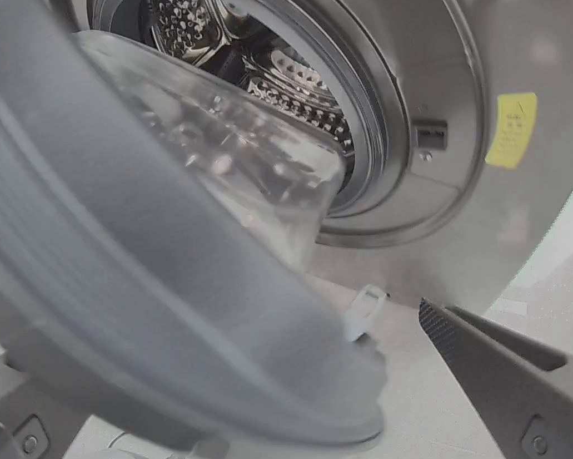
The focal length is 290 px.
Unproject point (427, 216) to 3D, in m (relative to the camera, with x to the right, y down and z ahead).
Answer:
(0.118, -0.007, 0.231)

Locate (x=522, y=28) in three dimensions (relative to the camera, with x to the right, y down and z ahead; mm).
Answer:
(96, -73, 77)

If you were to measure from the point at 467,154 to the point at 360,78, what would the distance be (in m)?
0.079

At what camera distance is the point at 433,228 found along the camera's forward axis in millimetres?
244

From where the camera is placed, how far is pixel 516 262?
0.766ft

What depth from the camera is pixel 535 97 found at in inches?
3.94

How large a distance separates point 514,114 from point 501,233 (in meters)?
0.124

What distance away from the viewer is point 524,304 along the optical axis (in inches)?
17.97

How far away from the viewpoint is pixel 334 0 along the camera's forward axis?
0.344 feet

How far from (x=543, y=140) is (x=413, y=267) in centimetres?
24.4

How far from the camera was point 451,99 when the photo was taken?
126 millimetres

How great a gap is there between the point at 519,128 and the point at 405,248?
0.655 ft

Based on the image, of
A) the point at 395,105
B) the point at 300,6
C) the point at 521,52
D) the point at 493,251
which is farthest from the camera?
the point at 493,251

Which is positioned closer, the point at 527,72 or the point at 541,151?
the point at 527,72

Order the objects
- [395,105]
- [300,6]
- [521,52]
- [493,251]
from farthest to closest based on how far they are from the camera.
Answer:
[493,251], [395,105], [300,6], [521,52]

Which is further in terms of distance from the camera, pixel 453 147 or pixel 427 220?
pixel 427 220

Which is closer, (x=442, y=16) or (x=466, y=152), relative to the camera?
(x=442, y=16)

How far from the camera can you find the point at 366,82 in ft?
0.466

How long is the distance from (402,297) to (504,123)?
405 millimetres

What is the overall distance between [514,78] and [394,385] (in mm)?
534

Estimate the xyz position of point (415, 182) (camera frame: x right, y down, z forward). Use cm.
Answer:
(9.4, -3.1, 19.9)

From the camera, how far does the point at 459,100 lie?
0.405 ft

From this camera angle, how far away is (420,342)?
51.1 centimetres
